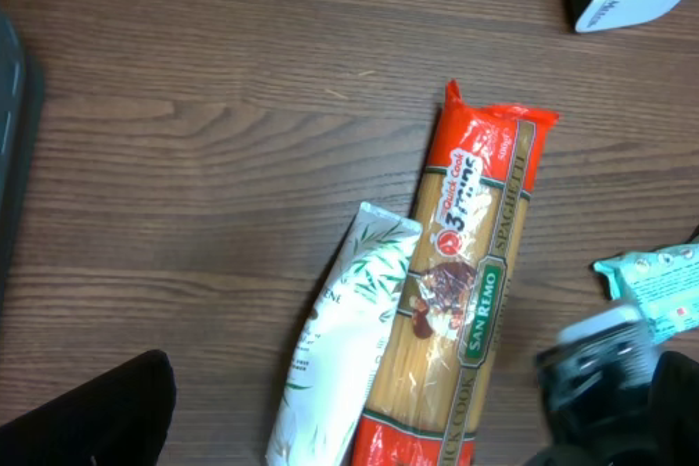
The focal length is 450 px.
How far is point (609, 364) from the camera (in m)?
0.223
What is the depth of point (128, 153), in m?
0.321
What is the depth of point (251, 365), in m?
0.326
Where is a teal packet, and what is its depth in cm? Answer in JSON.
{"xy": [683, 280], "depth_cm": 35.1}
